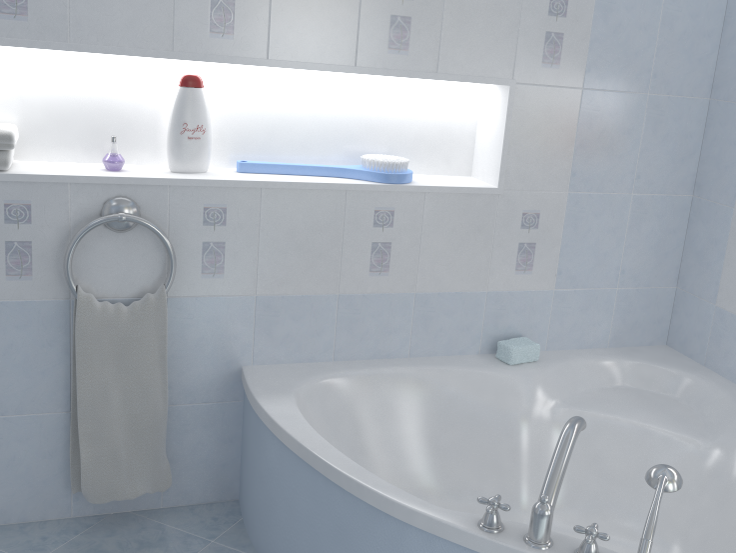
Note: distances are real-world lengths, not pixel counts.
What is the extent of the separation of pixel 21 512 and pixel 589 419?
5.59 ft

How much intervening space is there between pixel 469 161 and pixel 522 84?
34cm

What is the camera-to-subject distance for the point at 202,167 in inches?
101

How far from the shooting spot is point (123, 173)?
8.05 ft

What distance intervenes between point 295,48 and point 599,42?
3.21 feet

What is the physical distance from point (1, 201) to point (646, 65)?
1.97 m

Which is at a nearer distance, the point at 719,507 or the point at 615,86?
the point at 719,507

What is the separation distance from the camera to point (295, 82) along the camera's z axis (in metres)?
2.67

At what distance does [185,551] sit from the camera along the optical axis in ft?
8.23

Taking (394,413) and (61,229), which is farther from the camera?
(394,413)

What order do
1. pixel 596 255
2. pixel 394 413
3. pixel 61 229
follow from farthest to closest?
pixel 596 255 > pixel 394 413 > pixel 61 229

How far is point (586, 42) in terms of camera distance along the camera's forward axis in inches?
108

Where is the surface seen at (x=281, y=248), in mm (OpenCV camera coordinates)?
(-253, -82, 2605)

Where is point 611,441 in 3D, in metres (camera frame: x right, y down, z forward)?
(0.76, 0.51, 2.73)

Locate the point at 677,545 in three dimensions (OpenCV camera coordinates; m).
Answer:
(0.91, 0.79, 2.57)

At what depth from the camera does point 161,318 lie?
97.8 inches

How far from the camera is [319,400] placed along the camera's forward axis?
8.59 feet

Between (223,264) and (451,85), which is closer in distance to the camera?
(223,264)

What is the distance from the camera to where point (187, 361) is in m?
2.61

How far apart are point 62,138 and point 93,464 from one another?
0.91 meters

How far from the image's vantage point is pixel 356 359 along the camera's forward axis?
2.79m

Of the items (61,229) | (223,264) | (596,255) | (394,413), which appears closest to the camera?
(61,229)

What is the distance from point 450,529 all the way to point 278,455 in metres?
0.62
